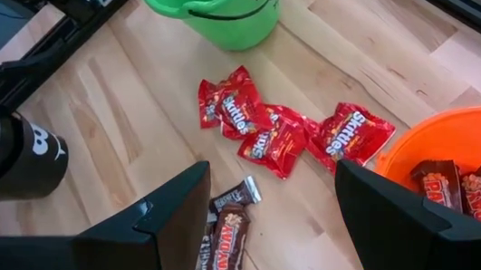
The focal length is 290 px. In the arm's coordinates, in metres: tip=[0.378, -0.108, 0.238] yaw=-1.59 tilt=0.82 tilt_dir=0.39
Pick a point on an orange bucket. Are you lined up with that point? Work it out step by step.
Orange bucket: at (474, 136)
Going straight down, the gripper lands at: (348, 217)
Error right in the picture ≈ 0.108 m
Error up in the picture ≈ 0.052 m
Picture right, in the arm's axes = (cos(yaw), sin(yaw)) = (cos(-1.59), sin(-1.59)) = (-0.019, -1.000)
Picture up, in the arm's axes = (-sin(yaw), cos(yaw)) = (1.000, -0.019)
Move = error right × picture right + error up × picture up = 0.108 × (-0.019, -1.000) + 0.052 × (1.000, -0.019) = (0.050, -0.109) m
Goal = tip + move = (0.378, -0.108) + (0.050, -0.109) = (0.428, -0.217) m
Distance to move = √(0.050² + (-0.109)²) = 0.120 m
Lined up (within 0.02 m)? 0.120 ≥ 0.02, so no
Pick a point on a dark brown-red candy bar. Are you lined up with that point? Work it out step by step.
Dark brown-red candy bar: at (436, 173)
Going straight down, the gripper lands at: (348, 217)
Error right in the picture ≈ 0.083 m
Error up in the picture ≈ 0.033 m
Picture right, in the arm's axes = (cos(yaw), sin(yaw)) = (cos(-1.59), sin(-1.59)) = (-0.019, -1.000)
Picture up, in the arm's axes = (-sin(yaw), cos(yaw)) = (1.000, -0.019)
Move = error right × picture right + error up × picture up = 0.083 × (-0.019, -1.000) + 0.033 × (1.000, -0.019) = (0.031, -0.084) m
Goal = tip + move = (0.378, -0.108) + (0.031, -0.084) = (0.409, -0.192) m
Distance to move = √(0.031² + (-0.084)²) = 0.090 m
Lined up (within 0.02 m)? 0.090 ≥ 0.02, so no
